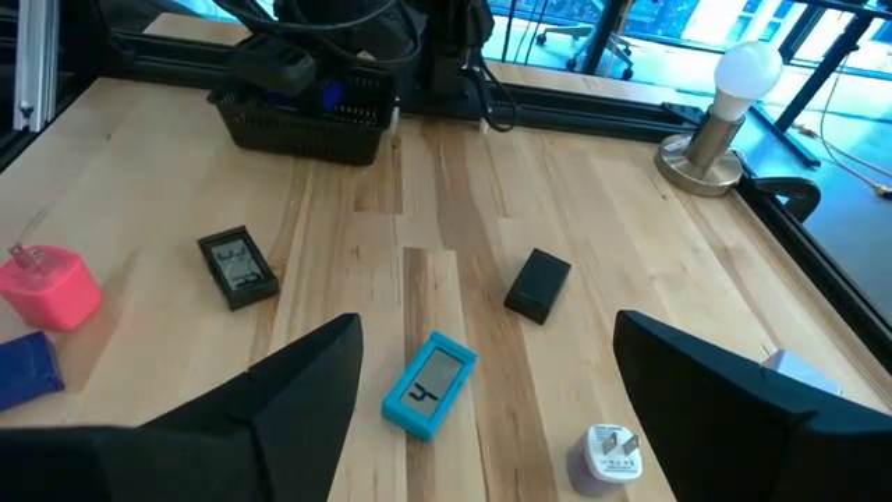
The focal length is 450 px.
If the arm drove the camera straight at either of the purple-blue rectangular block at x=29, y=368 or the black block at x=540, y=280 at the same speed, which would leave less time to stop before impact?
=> the purple-blue rectangular block
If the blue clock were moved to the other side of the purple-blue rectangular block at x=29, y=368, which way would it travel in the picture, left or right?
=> left
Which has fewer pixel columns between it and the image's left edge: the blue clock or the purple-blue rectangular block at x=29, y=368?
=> the purple-blue rectangular block
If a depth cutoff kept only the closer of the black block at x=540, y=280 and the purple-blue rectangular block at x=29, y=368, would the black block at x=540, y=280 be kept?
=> no
